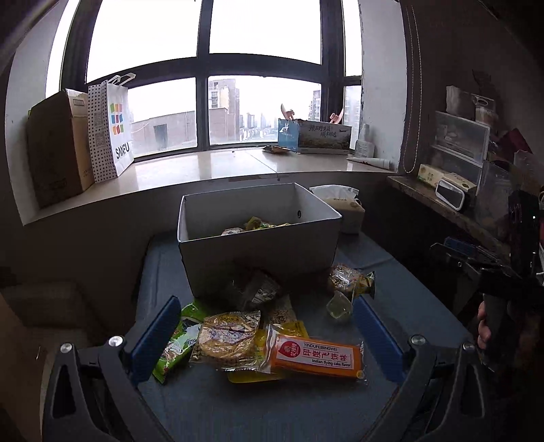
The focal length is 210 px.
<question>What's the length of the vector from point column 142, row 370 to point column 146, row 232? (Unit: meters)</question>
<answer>0.559 m</answer>
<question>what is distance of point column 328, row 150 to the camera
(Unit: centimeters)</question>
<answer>92.5 cm</answer>
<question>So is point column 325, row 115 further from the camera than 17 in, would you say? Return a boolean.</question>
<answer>true</answer>
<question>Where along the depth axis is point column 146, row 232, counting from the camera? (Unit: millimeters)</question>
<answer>528 mm</answer>
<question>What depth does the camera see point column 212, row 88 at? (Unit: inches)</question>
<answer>33.2 in</answer>
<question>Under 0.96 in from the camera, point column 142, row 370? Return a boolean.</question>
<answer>false</answer>
